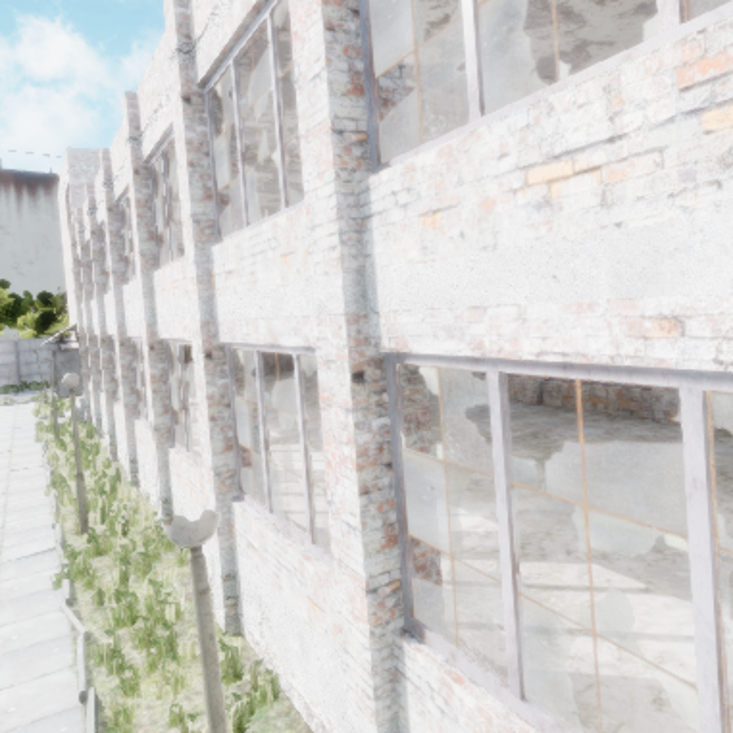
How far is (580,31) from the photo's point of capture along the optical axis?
776cm

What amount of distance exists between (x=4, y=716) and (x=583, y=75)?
9.03m

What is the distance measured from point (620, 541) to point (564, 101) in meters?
6.60

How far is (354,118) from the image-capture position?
4.58 meters

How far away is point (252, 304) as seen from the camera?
717 cm

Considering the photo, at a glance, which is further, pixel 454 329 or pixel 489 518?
pixel 489 518

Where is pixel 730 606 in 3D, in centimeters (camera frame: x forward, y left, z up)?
(607, -363, -238)

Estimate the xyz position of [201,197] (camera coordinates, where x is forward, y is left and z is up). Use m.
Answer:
(8.50, 2.25, 2.35)

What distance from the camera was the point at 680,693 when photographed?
16.2ft

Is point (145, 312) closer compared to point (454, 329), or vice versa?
point (454, 329)

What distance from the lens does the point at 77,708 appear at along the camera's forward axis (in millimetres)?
7780

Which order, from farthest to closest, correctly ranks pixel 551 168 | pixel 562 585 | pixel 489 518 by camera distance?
pixel 489 518 > pixel 562 585 > pixel 551 168

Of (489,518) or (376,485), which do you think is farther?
(489,518)

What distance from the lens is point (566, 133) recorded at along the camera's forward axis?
278 cm

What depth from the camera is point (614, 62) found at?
2627mm

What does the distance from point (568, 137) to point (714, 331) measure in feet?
3.74

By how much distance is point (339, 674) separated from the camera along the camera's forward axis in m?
6.05

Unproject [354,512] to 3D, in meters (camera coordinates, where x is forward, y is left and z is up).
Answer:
(4.87, 0.07, -1.11)

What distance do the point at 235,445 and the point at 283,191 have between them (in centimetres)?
397

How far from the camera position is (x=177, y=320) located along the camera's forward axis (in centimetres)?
1083

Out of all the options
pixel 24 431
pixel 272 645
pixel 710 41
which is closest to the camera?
pixel 710 41

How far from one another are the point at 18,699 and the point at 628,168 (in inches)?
359

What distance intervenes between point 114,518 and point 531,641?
10.8 m
